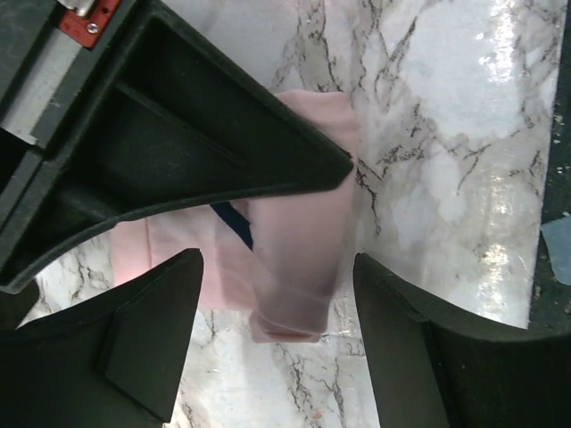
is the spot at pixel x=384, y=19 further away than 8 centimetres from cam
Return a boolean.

true

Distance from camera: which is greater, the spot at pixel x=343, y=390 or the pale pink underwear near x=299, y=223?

the spot at pixel x=343, y=390

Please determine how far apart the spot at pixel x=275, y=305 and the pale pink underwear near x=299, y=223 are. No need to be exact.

4 centimetres

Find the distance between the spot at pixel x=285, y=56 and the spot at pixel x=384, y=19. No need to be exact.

4 centimetres

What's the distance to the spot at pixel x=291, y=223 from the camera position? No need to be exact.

14 centimetres

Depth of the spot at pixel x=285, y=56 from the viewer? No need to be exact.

15 centimetres

